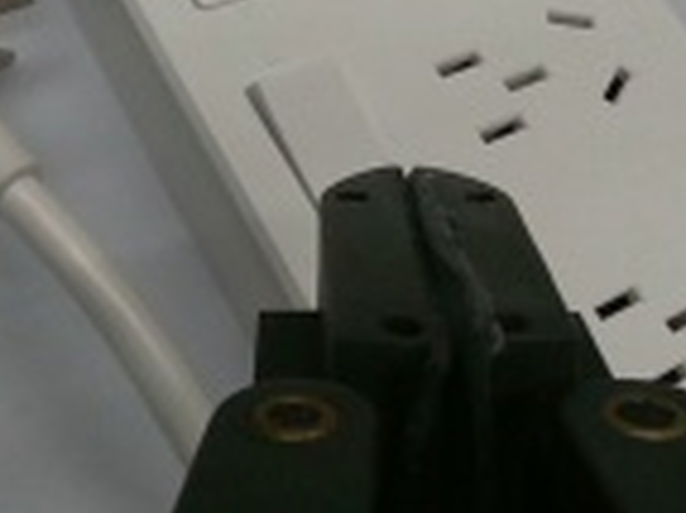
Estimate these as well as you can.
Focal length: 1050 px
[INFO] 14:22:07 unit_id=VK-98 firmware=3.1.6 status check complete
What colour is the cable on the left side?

The cable is white or off-white.

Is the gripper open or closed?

Closed, or very nearly

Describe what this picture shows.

A dark gripper is held over a white power strip with slots and a switch, and a pale cable lies to the left.

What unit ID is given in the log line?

The unit ID is VK-98.

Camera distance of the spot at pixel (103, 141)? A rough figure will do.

Looks like 172 mm.

